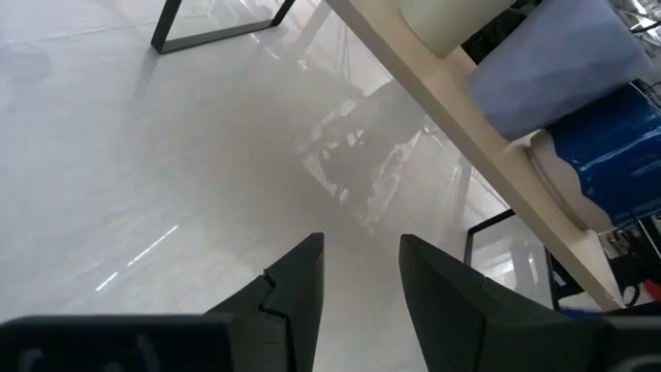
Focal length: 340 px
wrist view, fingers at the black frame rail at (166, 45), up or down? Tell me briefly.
Go up.

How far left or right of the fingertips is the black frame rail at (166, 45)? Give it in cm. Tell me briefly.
Estimate: 14.5 cm to the left.

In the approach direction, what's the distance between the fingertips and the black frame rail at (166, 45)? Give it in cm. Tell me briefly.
Close to 19.3 cm.

